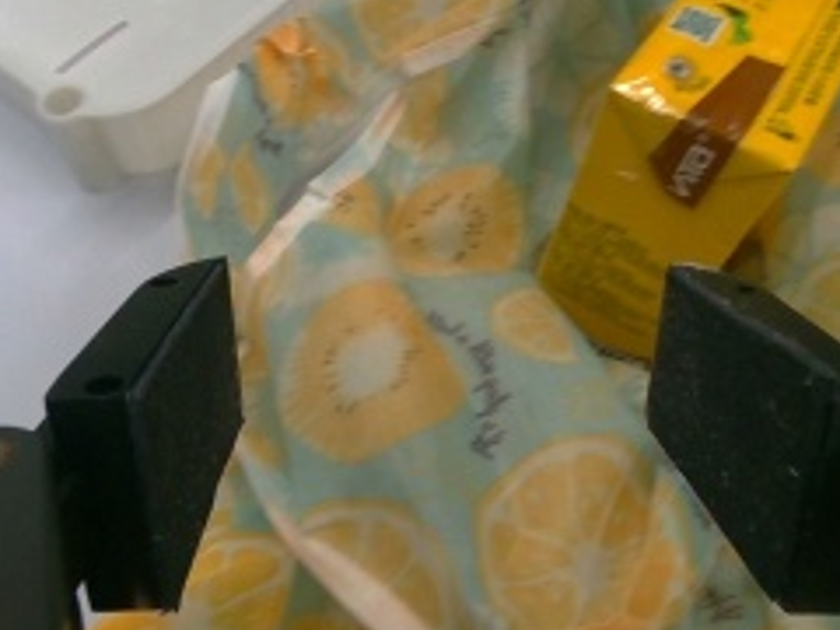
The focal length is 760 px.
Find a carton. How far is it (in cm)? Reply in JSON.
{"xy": [705, 127], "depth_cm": 14.9}
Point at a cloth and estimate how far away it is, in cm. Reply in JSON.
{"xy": [407, 442], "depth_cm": 15.2}
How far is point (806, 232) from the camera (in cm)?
20.3
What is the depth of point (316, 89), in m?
0.250
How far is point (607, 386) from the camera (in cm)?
16.7
